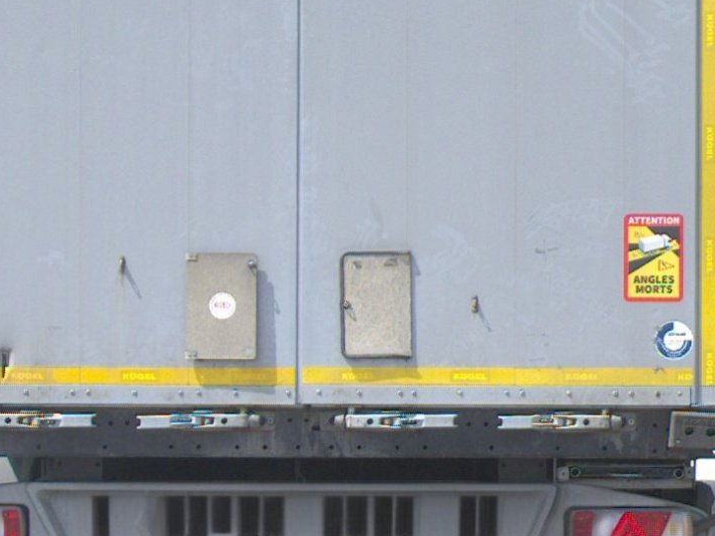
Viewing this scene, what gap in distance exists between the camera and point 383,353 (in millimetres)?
9861

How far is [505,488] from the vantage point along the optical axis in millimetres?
12296

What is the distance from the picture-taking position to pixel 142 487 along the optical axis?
11.3 metres

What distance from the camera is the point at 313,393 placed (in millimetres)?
9679

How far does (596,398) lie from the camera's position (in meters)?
9.61

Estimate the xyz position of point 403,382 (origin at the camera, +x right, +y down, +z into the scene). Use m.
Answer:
(0.13, 0.32, 9.67)

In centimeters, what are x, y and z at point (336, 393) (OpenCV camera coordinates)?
(-6, 35, 967)

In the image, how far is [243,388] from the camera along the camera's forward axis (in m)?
9.64

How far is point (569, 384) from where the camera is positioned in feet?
31.7

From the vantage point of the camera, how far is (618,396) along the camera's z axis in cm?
966

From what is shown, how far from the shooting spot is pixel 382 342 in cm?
988
